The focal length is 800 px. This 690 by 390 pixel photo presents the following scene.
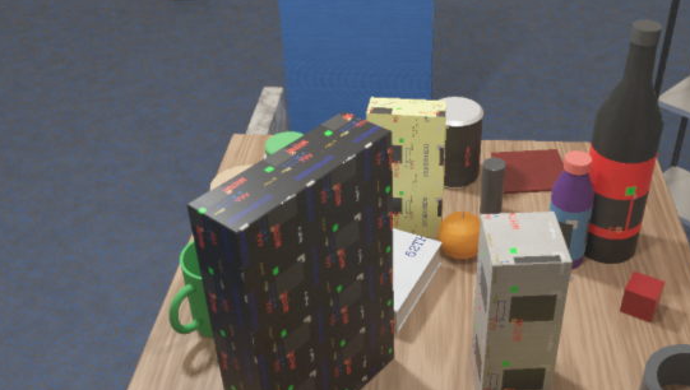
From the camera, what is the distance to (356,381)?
820 millimetres

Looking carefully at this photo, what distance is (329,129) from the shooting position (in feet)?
2.301

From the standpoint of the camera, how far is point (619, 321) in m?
0.893

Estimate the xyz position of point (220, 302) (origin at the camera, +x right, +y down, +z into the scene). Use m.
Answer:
(-0.103, 0.089, 0.664)

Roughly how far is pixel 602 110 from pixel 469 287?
0.259 metres

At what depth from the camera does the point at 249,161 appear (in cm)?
119.4

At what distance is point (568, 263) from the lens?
2.223ft

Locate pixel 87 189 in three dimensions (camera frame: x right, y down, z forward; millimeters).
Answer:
(-858, -19, 2715)

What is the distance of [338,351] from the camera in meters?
0.768

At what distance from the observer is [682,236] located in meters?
1.008

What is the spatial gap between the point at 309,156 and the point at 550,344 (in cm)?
29.0

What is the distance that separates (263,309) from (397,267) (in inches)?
12.29

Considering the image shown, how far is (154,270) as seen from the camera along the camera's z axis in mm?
2363

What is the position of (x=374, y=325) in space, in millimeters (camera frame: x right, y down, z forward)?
(30, 132, 804)

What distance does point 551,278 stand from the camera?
27.09 inches
